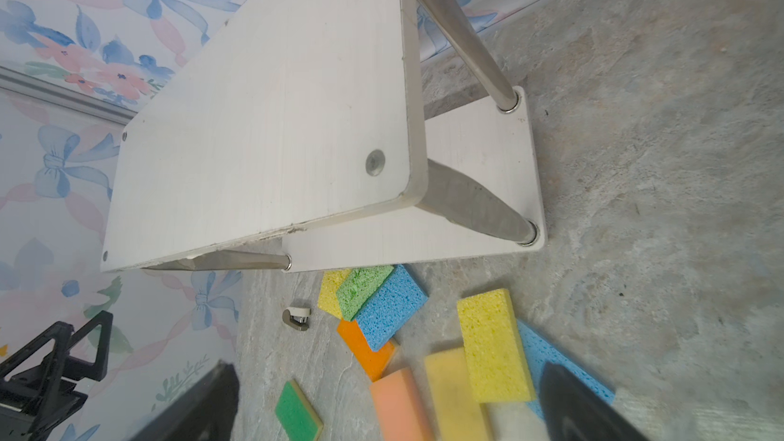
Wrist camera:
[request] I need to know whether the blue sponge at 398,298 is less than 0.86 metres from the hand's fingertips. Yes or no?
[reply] yes
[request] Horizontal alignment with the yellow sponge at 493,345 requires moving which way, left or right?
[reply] right
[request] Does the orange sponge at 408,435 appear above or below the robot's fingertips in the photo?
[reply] below
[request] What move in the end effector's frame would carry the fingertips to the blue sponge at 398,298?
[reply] right: 2 centimetres / down: 28 centimetres / forward: 33 centimetres
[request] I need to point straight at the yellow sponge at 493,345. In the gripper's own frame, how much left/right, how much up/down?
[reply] right: 14 centimetres / down: 25 centimetres
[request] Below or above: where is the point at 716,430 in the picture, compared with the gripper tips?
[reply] below
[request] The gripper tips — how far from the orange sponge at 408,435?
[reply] 45 centimetres
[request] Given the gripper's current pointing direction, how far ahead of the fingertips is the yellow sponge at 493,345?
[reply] 22 centimetres
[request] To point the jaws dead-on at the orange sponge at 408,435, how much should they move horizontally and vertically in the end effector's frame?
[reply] right: 3 centimetres / down: 40 centimetres
